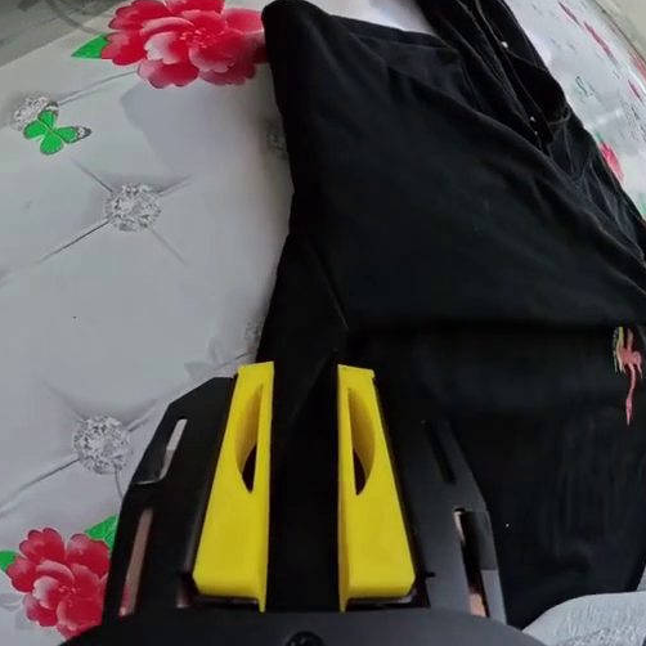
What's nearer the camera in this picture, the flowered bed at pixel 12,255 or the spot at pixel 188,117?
The flowered bed at pixel 12,255.
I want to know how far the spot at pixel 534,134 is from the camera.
The depth is 11.7 inches.
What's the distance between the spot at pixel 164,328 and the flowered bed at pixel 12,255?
4.0 inches
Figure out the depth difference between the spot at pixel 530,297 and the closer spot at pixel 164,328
About 2.3 inches.
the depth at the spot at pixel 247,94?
Roughly 8.9 inches.
